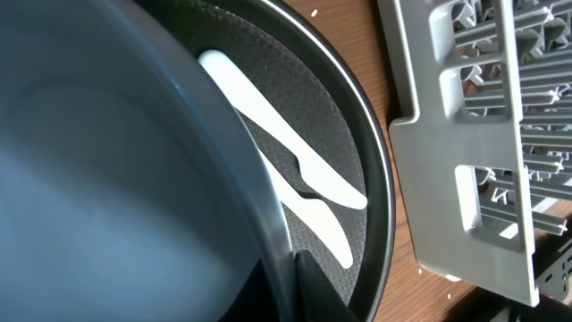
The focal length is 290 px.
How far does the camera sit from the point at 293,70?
211 mm

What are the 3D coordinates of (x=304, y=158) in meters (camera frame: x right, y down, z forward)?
(0.013, -0.003, 0.221)

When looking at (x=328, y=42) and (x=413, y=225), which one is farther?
(x=413, y=225)

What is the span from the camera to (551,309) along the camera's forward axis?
1.030 feet

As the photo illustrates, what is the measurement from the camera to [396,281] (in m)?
0.28

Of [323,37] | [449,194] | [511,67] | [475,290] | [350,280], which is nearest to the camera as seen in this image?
[511,67]

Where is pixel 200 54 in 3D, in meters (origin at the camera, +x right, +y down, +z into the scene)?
(-0.055, -0.068, 0.183)

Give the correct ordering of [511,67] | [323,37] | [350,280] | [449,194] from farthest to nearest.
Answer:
[350,280] → [449,194] → [323,37] → [511,67]

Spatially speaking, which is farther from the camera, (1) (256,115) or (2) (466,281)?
(2) (466,281)

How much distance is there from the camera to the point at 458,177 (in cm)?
21.6

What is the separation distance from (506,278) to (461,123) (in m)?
0.12

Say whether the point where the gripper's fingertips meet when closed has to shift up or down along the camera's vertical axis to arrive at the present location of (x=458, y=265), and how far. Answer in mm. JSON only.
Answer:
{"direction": "down", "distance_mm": 53}

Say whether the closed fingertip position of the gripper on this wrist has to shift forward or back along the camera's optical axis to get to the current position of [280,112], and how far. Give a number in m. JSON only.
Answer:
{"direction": "forward", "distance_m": 0.115}

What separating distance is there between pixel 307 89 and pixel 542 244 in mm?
404

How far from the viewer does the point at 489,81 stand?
29.0 centimetres

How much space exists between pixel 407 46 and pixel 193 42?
0.15 m

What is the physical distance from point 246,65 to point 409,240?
0.737ft

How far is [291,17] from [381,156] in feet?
0.41

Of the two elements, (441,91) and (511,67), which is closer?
(511,67)

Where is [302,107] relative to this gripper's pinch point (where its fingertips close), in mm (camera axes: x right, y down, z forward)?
(12, -74, 122)

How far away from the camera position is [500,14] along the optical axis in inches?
6.13

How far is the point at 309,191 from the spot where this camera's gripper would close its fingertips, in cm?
13.3

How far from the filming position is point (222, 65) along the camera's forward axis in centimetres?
18.7

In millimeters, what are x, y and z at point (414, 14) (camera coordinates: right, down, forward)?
(89, -103, 201)

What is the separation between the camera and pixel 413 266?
293 millimetres

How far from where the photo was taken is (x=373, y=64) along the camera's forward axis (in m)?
0.24

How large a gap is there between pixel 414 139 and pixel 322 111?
0.269ft
